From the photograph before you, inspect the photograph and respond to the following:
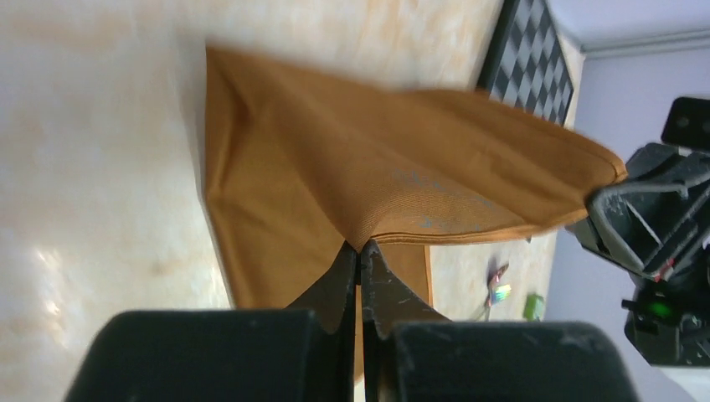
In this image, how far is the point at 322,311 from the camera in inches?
3.06

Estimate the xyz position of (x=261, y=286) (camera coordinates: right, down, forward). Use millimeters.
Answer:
(-73, 63, 266)

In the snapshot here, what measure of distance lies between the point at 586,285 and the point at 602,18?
57.9 cm

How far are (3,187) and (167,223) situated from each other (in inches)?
2.88

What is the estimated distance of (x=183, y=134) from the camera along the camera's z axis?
0.708ft

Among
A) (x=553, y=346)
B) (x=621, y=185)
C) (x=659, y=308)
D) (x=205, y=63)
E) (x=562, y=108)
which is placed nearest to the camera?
(x=553, y=346)

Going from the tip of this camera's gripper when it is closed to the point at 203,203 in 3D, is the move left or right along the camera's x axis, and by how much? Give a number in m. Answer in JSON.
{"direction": "left", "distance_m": 0.101}

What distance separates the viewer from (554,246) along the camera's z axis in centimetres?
85.4

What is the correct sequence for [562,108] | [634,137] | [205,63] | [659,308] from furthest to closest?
[634,137]
[562,108]
[659,308]
[205,63]

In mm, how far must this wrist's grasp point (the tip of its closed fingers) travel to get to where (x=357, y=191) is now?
23

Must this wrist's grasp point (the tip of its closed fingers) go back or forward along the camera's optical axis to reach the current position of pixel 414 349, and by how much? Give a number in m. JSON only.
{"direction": "back", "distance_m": 0.117}

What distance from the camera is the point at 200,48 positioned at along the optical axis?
21.4 cm

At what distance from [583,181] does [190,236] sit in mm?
259

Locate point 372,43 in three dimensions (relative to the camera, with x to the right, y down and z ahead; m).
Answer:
(0.010, -0.137, 0.315)

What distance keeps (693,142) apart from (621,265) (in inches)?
4.88

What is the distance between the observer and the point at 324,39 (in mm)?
278

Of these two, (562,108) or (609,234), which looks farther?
(562,108)

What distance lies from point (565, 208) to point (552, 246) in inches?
27.20

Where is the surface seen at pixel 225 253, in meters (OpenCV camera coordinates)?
(-0.092, 0.035, 0.244)

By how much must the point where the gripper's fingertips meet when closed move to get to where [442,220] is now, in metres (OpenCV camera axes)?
(0.041, -0.010, 0.031)

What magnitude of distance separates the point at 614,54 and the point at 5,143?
986mm

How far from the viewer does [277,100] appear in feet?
0.689

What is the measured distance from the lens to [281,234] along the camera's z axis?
275 mm

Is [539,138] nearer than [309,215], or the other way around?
[539,138]

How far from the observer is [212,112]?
8.78 inches

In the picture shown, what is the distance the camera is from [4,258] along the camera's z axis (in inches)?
6.57
